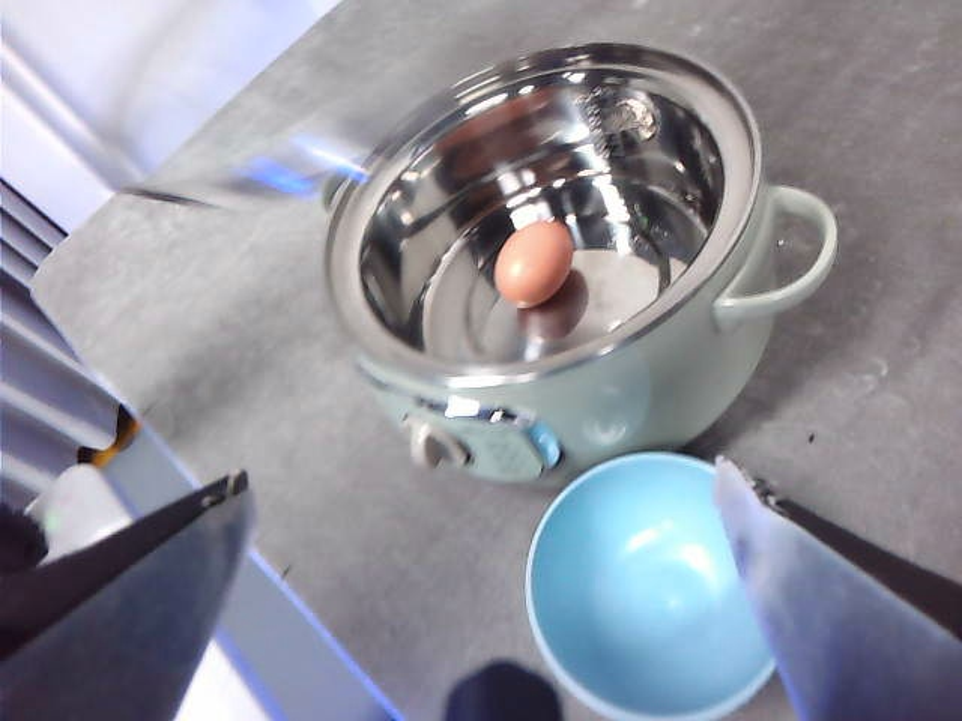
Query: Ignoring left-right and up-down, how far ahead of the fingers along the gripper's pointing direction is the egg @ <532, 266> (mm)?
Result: Something like 280mm.
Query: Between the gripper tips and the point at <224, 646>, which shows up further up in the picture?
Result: The gripper tips are further up in the picture.
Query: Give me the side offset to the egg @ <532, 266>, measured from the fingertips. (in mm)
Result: It's 25mm right.
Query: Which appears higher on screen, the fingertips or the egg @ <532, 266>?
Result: The egg @ <532, 266> is higher in the picture.
